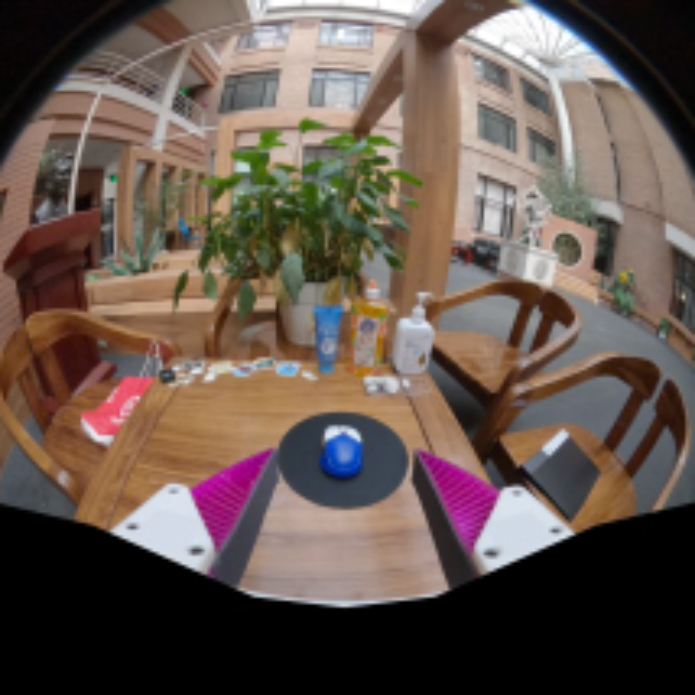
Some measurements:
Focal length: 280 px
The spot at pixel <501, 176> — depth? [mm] 5409 mm or so.
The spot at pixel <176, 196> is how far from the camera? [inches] Roughly 188.5 in from the viewpoint.
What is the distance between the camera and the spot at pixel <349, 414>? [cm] About 53.8 cm from the camera.
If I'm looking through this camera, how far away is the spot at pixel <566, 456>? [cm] Somewhere near 59.2 cm.
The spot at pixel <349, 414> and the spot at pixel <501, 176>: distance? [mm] Around 7681 mm, point to point.
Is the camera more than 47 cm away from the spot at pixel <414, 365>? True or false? true
